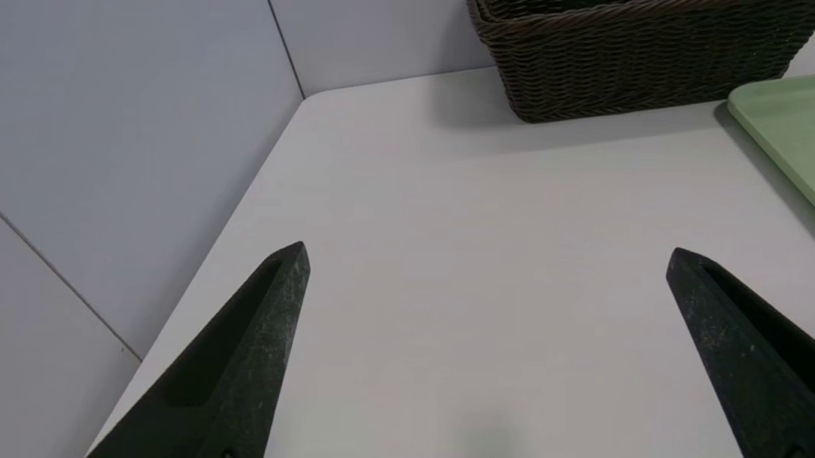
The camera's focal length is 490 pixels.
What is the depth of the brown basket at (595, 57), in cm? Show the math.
Physical size ~ 24.6 cm
Opposite edges: (494, 60), (790, 60)
Size in the image = 790 - 494 = 296 px
Depth = focal length * physical size / size in the image = 490 * 24.6 / 296 = 40.7 cm
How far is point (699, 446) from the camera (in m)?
0.211
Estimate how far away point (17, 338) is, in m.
0.246
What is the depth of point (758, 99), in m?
0.411
